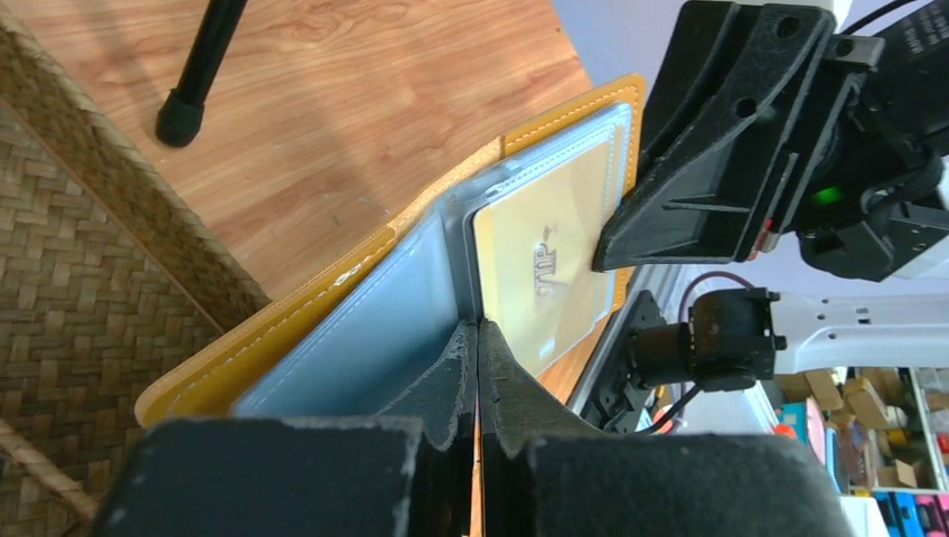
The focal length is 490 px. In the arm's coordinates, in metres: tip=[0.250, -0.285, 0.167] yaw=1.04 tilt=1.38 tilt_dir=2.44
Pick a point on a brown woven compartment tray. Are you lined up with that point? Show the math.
Brown woven compartment tray: pixel (127, 288)
Spot straight below the gripper: (274, 394)
Error right in the image ≈ -0.077 m
Error up in the image ≈ 0.037 m
Image right, in the arm's axes = (cos(yaw), sin(yaw)) = (cos(1.04), sin(1.04)) = (0.506, 0.862)
Image up, in the arm's axes = (-sin(yaw), cos(yaw)) = (-0.862, 0.506)
Move = error right · image right + error up · image up = -0.077 · (0.506, 0.862) + 0.037 · (-0.862, 0.506) = (-0.071, -0.048) m
New position = tip + move = (0.250, -0.285) + (-0.071, -0.048) = (0.179, -0.333) m
Length of the move = √((-0.071)² + (-0.048)²) = 0.086 m
Lined up (within 0.02 m)? 0.086 ≥ 0.02, so no
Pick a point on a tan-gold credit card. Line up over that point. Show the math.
Tan-gold credit card: pixel (545, 293)
Spot straight below the gripper: (274, 394)
Error right in the image ≈ 0.019 m
Error up in the image ≈ 0.015 m
Image right, in the arm's axes = (cos(yaw), sin(yaw)) = (cos(1.04), sin(1.04)) = (0.506, 0.862)
Image up, in the arm's axes = (-sin(yaw), cos(yaw)) = (-0.862, 0.506)
Move = error right · image right + error up · image up = 0.019 · (0.506, 0.862) + 0.015 · (-0.862, 0.506) = (-0.003, 0.024) m
New position = tip + move = (0.250, -0.285) + (-0.003, 0.024) = (0.247, -0.261) m
Length of the move = √((-0.003)² + 0.024²) = 0.024 m
Lined up already (within 0.02 m)? 0.024 ≥ 0.02, so no
